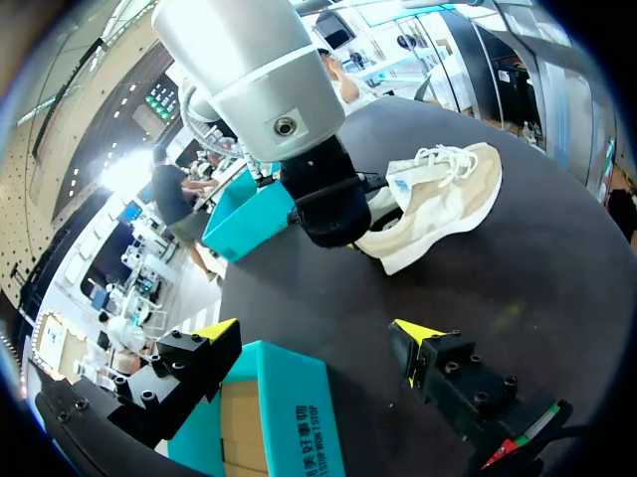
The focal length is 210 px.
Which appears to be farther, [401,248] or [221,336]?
[401,248]

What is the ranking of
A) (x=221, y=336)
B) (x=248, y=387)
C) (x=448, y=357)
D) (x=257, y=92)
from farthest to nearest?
(x=248, y=387), (x=257, y=92), (x=221, y=336), (x=448, y=357)

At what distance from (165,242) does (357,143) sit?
590.8 centimetres

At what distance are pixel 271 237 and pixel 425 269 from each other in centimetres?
46.3

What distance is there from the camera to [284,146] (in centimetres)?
14.5

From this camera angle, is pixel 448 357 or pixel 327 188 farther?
pixel 327 188

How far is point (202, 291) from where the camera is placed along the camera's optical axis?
2569 mm

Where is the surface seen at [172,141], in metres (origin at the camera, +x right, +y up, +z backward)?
(-4.762, 3.387, -5.180)

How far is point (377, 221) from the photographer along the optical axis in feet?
1.074

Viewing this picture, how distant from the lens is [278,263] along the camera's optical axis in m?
0.542

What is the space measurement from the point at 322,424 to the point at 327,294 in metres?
0.238

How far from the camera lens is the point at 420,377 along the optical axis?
6.7 centimetres

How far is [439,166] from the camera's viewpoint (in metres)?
0.236

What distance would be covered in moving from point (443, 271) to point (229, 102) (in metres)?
0.342

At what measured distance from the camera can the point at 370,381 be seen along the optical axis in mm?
250

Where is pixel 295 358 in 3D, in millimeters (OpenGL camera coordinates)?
(-29, -156, -255)

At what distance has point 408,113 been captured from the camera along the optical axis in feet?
2.120

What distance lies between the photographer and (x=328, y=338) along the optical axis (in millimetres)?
333

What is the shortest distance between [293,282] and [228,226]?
10.96 inches

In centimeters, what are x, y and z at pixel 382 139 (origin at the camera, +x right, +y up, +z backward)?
(22.4, 35.1, -62.4)

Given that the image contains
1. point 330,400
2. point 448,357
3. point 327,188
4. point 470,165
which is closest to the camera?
point 448,357

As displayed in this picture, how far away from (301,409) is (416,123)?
80.2cm

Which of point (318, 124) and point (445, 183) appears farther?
point (445, 183)
